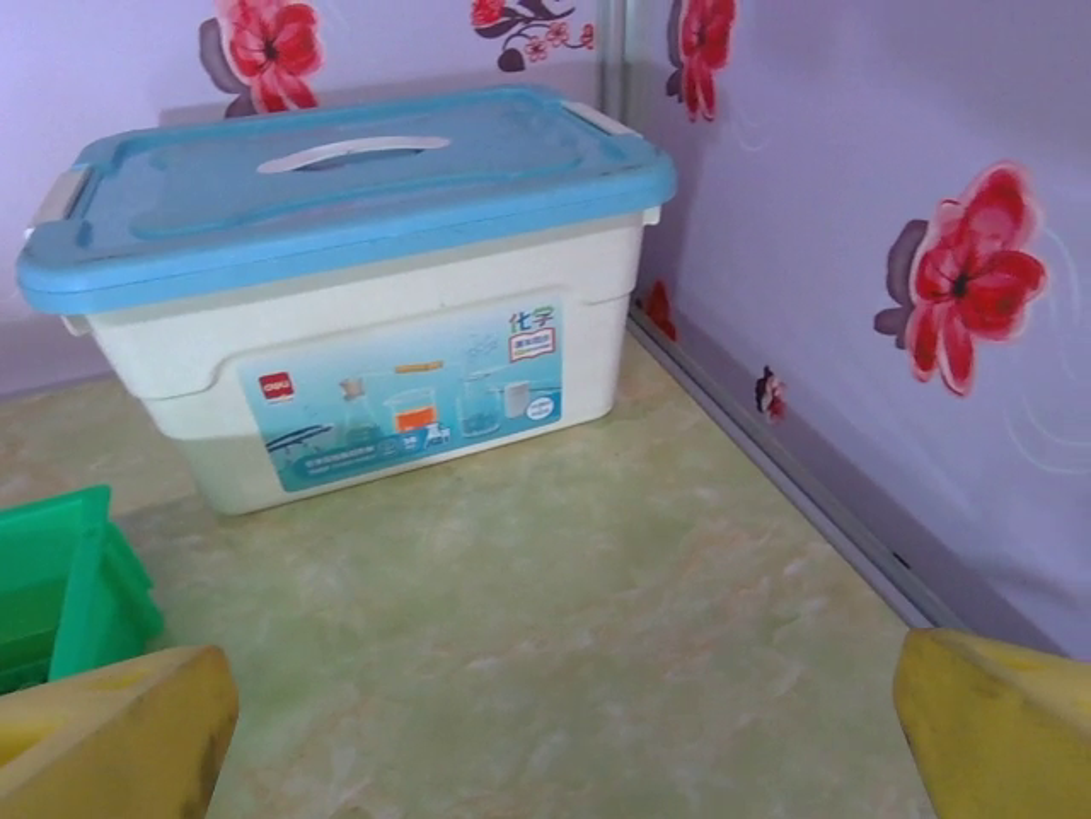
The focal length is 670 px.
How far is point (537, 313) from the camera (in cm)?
39.0
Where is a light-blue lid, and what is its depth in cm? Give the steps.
Location: (183, 212)
Opposite edges: (32, 236), (635, 133)
Span in pixels = sqrt((635 - 32)**2 + (236 - 133)**2) = 612 px
Physical span ~ 32.4 cm
Depth = focal length * physical span / span in pixels = 670 * 32.4 / 612 = 35.5 cm
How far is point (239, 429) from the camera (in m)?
0.365
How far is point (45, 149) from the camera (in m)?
0.472
